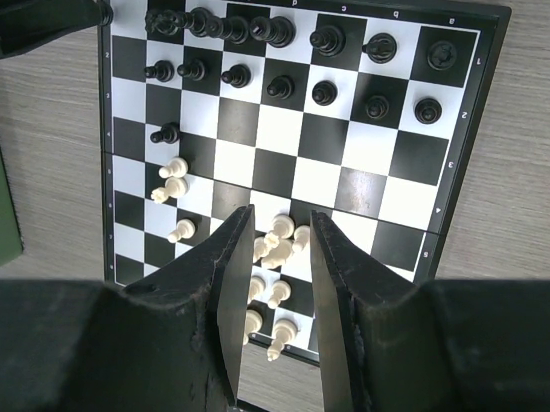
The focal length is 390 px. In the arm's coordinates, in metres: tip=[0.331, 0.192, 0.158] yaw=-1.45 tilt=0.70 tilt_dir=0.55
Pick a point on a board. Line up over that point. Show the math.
Board: pixel (291, 156)
Where the gripper would land: (345, 155)
Offset right in the picture ~ -0.039 m
Offset up in the picture ~ -0.003 m
Picture right, in the arm's axes = (cos(yaw), sin(yaw)) = (cos(-1.45), sin(-1.45)) = (0.121, -0.993)
Picture up, in the arm's axes = (-sin(yaw), cos(yaw)) = (0.993, 0.121)
Move = offset right * picture right + offset up * picture up = -0.039 * (0.121, -0.993) + (-0.003) * (0.993, 0.121) = (-0.008, 0.038) m
Target = tip + move = (0.331, 0.192) + (-0.008, 0.038) = (0.323, 0.230) m
Distance to move = sqrt((-0.008)**2 + 0.038**2) = 0.039 m
Lined up before the move (within 0.02 m)? 0.039 >= 0.02, so no
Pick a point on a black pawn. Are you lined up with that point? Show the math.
Black pawn: pixel (324, 92)
Where the gripper would land: (345, 155)
Offset right in the picture ~ -0.014 m
Offset up in the picture ~ 0.042 m
Picture right, in the arm's axes = (cos(yaw), sin(yaw)) = (cos(-1.45), sin(-1.45)) = (0.121, -0.993)
Picture up, in the arm's axes = (-sin(yaw), cos(yaw)) = (0.993, 0.121)
Move = offset right * picture right + offset up * picture up = -0.014 * (0.121, -0.993) + 0.042 * (0.993, 0.121) = (0.040, 0.019) m
Target = tip + move = (0.331, 0.192) + (0.040, 0.019) = (0.371, 0.211) m
Distance to move = sqrt(0.040**2 + 0.019**2) = 0.044 m
Lined up (within 0.02 m)? 0.044 >= 0.02, so no
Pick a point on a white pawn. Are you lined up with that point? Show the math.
White pawn: pixel (284, 331)
Where the gripper would land: (345, 155)
Offset right in the picture ~ -0.042 m
Offset up in the picture ~ -0.145 m
Picture right, in the arm's axes = (cos(yaw), sin(yaw)) = (cos(-1.45), sin(-1.45)) = (0.121, -0.993)
Picture up, in the arm's axes = (-sin(yaw), cos(yaw)) = (0.993, 0.121)
Move = offset right * picture right + offset up * picture up = -0.042 * (0.121, -0.993) + (-0.145) * (0.993, 0.121) = (-0.149, 0.024) m
Target = tip + move = (0.331, 0.192) + (-0.149, 0.024) = (0.182, 0.216) m
Distance to move = sqrt((-0.149)**2 + 0.024**2) = 0.151 m
Lined up (within 0.02 m)? 0.151 >= 0.02, so no
